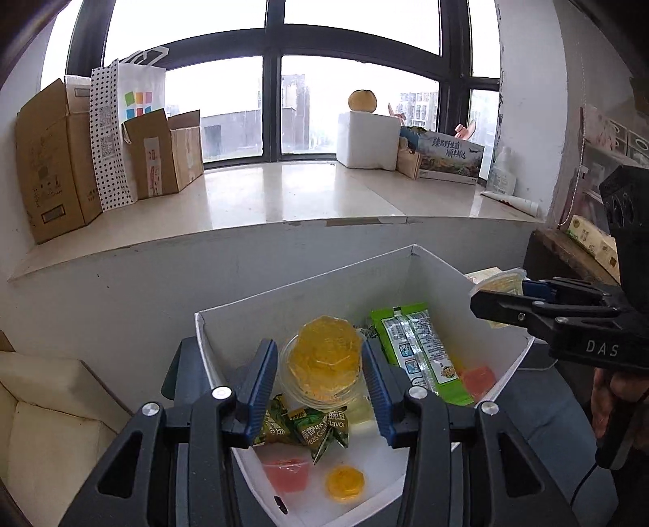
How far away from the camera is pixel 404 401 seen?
0.250 feet

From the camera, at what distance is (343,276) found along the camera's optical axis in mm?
280

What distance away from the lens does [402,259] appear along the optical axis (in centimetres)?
32.3

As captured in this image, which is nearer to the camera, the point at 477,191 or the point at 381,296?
the point at 381,296

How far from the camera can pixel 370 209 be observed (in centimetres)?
40.5

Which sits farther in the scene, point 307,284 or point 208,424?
point 307,284

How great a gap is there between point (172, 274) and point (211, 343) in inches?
6.98

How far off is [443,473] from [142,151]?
2.253ft

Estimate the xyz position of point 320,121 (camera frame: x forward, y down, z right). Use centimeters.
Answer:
(76.5, -57.1, 0.2)

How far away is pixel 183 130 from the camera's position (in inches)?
18.70

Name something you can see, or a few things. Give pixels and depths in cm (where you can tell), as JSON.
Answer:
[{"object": "white foam block", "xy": [367, 139], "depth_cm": 64.2}, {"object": "pale stone window ledge", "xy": [284, 198]}, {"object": "printed carton", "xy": [450, 155], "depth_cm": 64.6}, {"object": "cream cushion", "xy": [53, 418]}, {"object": "dotted paper bag", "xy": [105, 135]}, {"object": "small orange jelly cup", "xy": [345, 483], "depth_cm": 17.8}]

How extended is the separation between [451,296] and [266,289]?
28.0 centimetres

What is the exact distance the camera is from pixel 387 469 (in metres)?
0.193

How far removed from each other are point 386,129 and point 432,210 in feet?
1.227

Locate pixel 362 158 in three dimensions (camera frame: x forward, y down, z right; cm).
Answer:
(67.7, -36.6, 12.8)

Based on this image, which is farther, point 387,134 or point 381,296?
point 387,134

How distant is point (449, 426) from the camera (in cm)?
6.0

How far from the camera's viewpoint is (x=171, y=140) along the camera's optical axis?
1.397ft
